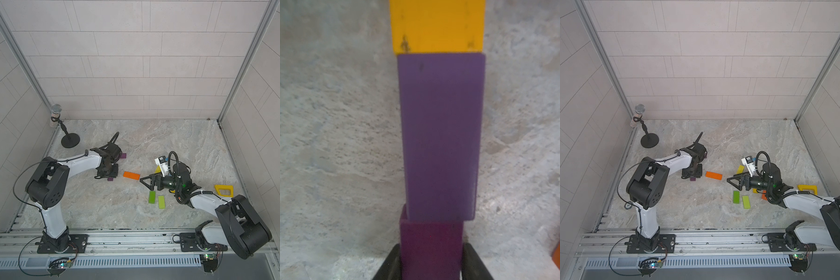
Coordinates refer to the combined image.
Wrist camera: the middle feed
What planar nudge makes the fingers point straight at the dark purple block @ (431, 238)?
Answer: left: 0.001 m, then up: 0.022 m
